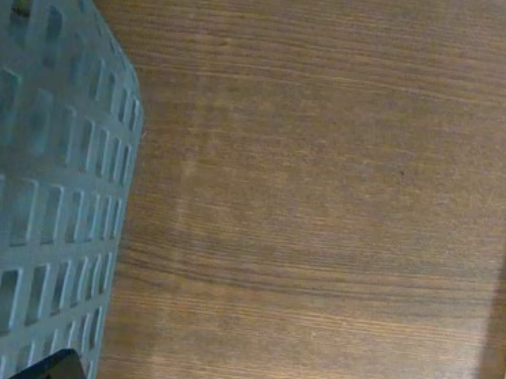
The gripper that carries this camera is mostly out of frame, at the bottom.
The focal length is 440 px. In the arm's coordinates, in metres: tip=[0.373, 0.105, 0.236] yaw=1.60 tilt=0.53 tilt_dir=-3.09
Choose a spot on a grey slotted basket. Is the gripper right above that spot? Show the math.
Grey slotted basket: pixel (7, 117)
Where the gripper would land: (309, 283)
Gap right in the image ≈ -0.122 m
Gap up in the image ≈ 0.080 m
Image right, in the arm's axes = (cos(yaw), sin(yaw)) = (cos(1.60), sin(1.60)) = (-0.029, 1.000)
Image up, in the arm's axes = (-sin(yaw), cos(yaw)) = (-1.000, -0.029)
Move = gap right × image right + gap up × image up = -0.122 × (-0.029, 1.000) + 0.080 × (-1.000, -0.029) = (-0.076, -0.124) m
Target = tip + move = (0.373, 0.105) + (-0.076, -0.124) = (0.297, -0.019) m
Length of the move = √((-0.076)² + (-0.124)²) = 0.145 m
Lined up (within 0.02 m)? 0.145 ≥ 0.02, so no
